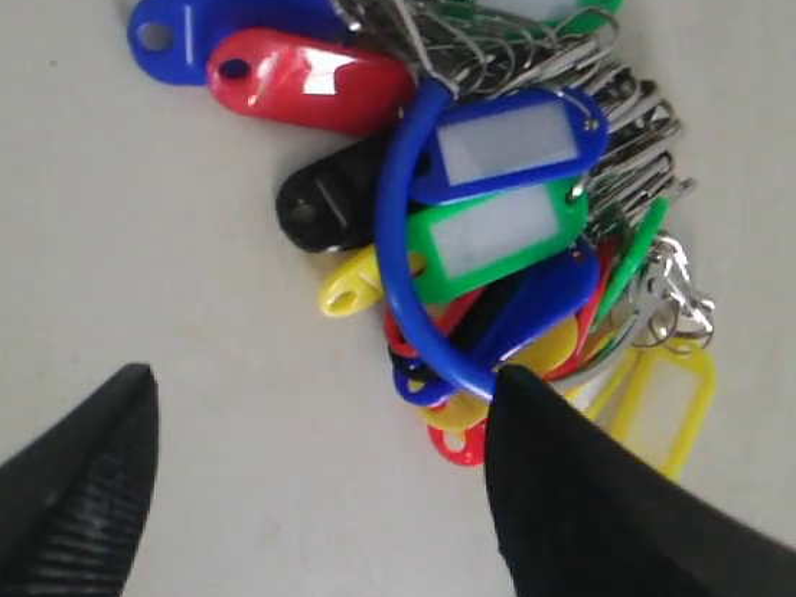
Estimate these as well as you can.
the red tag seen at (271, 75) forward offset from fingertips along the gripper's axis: 5.4 cm
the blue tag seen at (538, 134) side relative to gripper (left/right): right
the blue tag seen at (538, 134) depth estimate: 15.9 cm
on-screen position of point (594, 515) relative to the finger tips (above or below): below
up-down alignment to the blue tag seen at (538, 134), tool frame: up by 3.6 cm
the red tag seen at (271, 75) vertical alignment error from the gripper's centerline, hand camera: up by 4.9 cm
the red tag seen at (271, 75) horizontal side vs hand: left
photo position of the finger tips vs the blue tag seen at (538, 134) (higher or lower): lower
